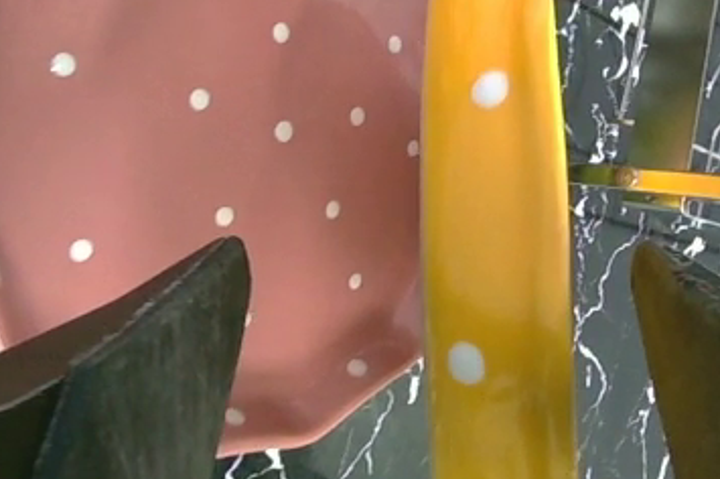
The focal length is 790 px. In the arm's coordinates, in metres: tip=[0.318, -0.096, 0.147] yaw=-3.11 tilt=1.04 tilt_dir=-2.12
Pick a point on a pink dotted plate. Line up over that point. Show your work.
Pink dotted plate: at (179, 65)
Going straight down, the gripper lands at: (445, 262)
Gap right in the image ≈ -0.004 m
Gap up in the image ≈ 0.040 m
Image right, in the arm's axes = (cos(yaw), sin(yaw)) = (cos(-3.11), sin(-3.11)) = (-1.000, -0.032)
Image up, in the arm's axes = (-sin(yaw), cos(yaw)) = (0.032, -1.000)
Move = gap right × image right + gap up × image up = -0.004 × (-1.000, -0.032) + 0.040 × (0.032, -1.000) = (0.005, -0.040) m
New position = tip + move = (0.318, -0.096) + (0.005, -0.040) = (0.323, -0.136) m
Distance to move = √(0.005² + (-0.040)²) = 0.040 m
Already lined up (within 0.02 m)? 0.040 ≥ 0.02, so no
